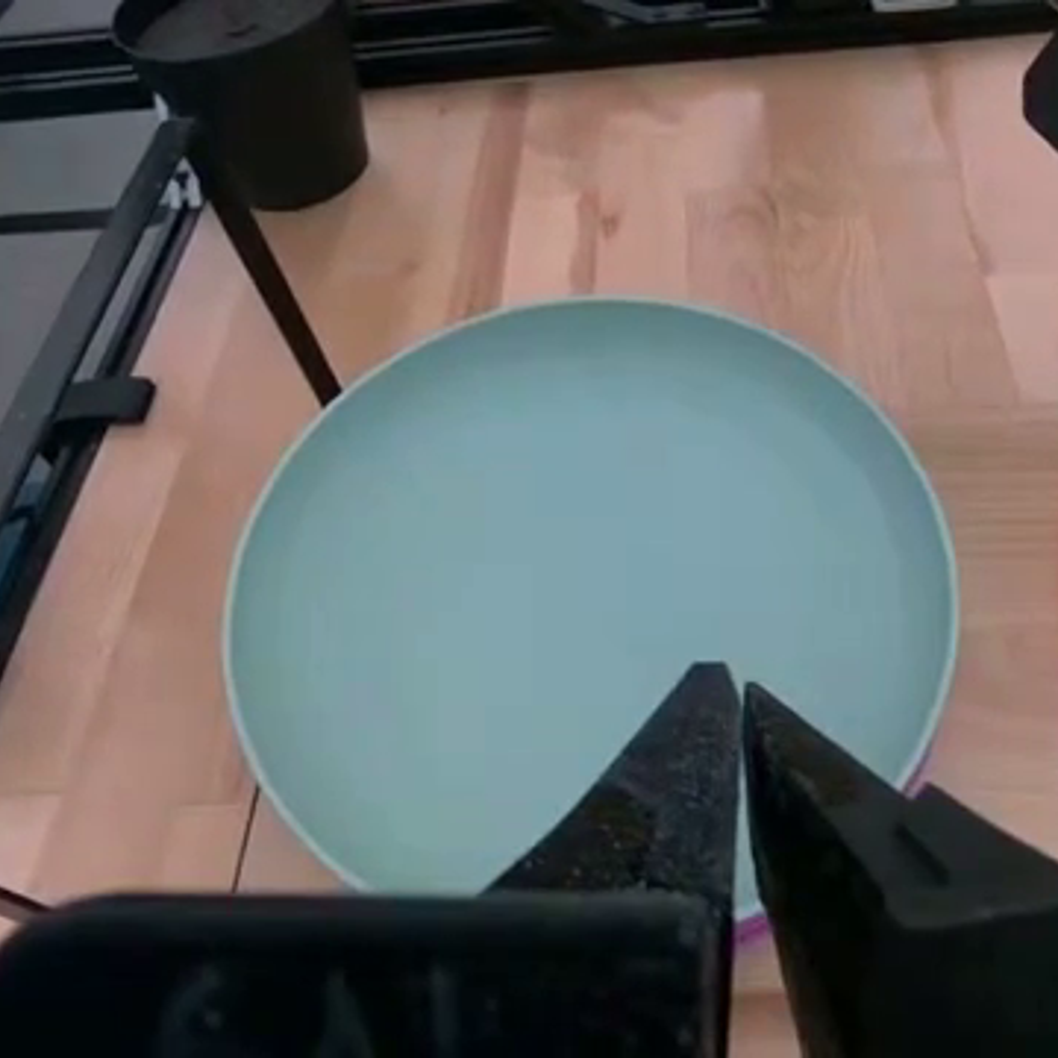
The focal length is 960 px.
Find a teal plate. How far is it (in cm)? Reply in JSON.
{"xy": [580, 601], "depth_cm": 28.0}
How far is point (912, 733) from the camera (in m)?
0.23
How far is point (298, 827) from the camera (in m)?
0.22
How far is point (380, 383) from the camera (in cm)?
28.9
